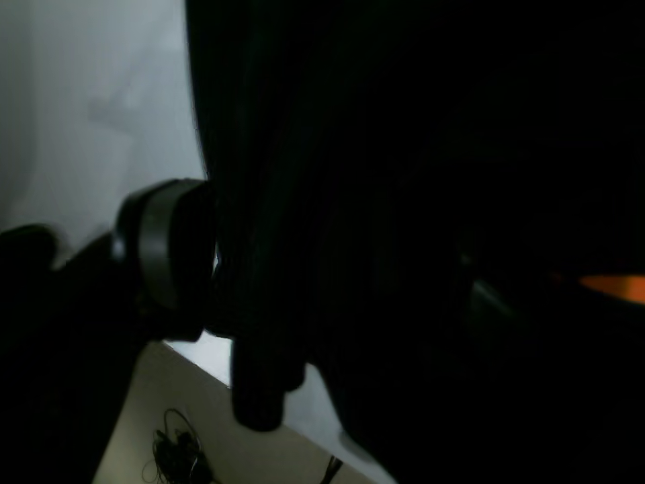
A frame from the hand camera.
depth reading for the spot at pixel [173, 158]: 8 inches
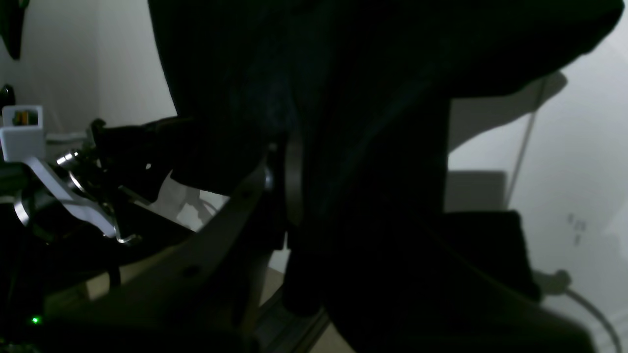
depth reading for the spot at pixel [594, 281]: 6 inches
